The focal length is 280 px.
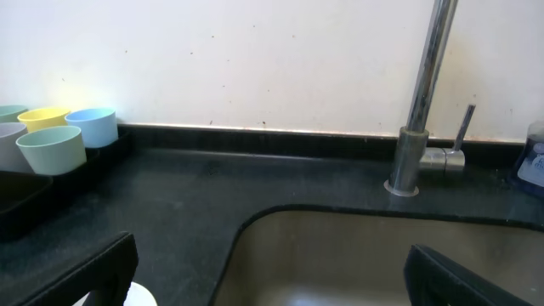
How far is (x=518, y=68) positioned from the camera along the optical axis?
41.9 centimetres

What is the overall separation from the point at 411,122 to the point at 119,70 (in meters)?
0.494

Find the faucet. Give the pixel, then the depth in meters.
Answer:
(421, 102), 0.362 meters

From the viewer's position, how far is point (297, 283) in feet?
1.004

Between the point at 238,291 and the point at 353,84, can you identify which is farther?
the point at 353,84

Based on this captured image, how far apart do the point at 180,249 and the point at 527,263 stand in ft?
1.341

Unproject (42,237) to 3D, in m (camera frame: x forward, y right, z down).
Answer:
(0.336, -0.277, 0.100)

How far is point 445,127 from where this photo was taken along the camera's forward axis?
1.548 feet

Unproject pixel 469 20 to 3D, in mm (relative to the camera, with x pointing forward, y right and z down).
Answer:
(401, 289, -196)

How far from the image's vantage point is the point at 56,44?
49.7 cm

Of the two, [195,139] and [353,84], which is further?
[195,139]

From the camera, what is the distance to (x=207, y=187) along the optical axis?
0.425 meters

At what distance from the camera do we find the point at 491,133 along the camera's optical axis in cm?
46.4

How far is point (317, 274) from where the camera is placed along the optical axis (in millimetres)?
315

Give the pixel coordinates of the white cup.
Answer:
[137, 297]

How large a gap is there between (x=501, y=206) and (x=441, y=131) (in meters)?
0.150

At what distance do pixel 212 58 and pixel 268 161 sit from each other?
200mm

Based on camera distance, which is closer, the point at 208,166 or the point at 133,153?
the point at 208,166

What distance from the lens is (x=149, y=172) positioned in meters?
0.467
